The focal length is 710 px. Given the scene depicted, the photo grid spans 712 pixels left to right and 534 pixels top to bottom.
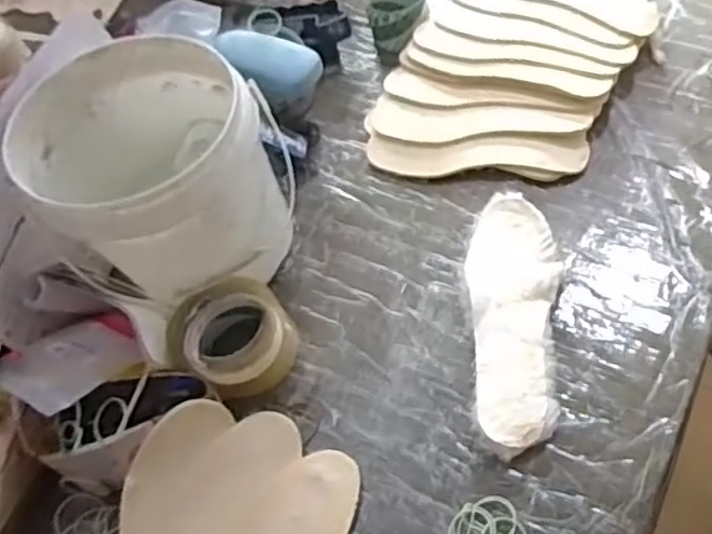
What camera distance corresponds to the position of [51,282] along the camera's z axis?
0.779 m

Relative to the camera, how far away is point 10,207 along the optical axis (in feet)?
2.441

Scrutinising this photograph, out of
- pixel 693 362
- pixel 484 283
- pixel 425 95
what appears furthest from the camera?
pixel 425 95

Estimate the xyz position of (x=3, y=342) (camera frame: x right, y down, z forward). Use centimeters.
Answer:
(-31.2, 7.5, 74.7)

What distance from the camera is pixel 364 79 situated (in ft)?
3.205

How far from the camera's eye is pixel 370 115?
0.914 meters

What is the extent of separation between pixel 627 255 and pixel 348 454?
0.353 metres

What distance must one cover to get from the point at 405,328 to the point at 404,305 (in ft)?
0.092

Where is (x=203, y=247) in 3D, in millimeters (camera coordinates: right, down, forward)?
(-135, -15, 735)

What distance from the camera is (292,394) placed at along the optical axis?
0.730 m

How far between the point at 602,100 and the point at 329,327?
0.417m

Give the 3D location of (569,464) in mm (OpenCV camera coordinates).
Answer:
(196, 182, 614)

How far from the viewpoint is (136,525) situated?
665 mm

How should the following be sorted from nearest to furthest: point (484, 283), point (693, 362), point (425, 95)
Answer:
point (693, 362) < point (484, 283) < point (425, 95)

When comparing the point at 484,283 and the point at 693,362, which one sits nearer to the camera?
the point at 693,362

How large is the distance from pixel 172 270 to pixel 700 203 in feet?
1.812

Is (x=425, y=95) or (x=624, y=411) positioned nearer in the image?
(x=624, y=411)

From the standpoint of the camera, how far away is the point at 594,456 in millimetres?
614

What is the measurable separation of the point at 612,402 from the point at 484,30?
512 millimetres

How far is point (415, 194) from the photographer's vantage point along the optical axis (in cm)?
84.6

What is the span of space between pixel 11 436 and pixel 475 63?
630mm

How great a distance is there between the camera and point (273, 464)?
2.172 ft

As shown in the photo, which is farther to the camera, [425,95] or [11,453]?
[425,95]
